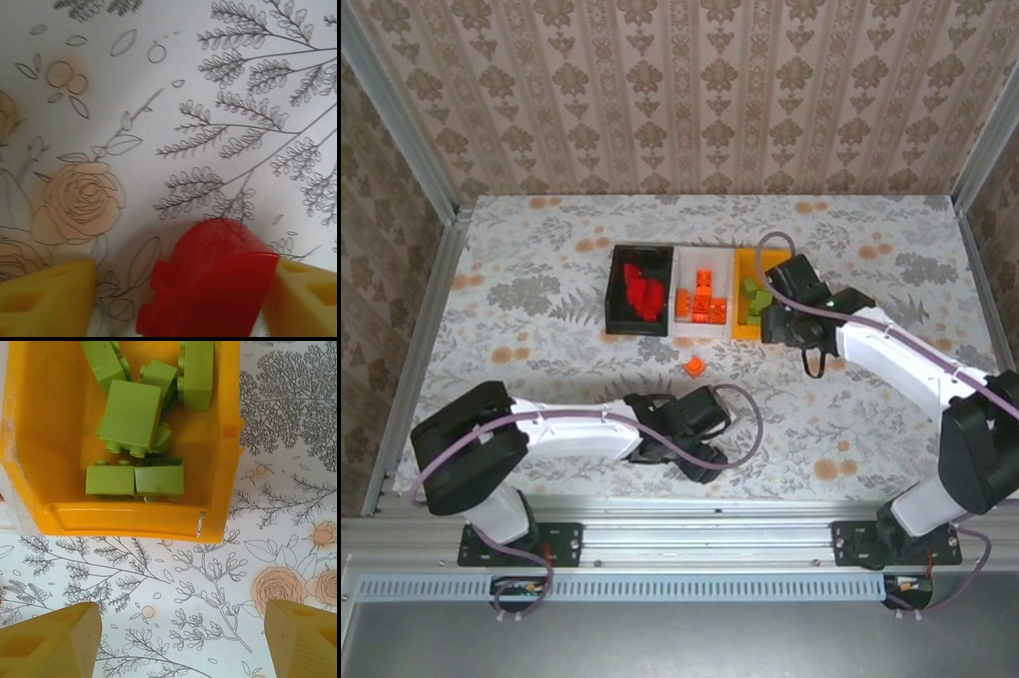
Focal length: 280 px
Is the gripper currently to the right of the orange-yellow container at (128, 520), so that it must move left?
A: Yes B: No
A
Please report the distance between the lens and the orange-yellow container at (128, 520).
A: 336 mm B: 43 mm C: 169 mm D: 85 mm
C
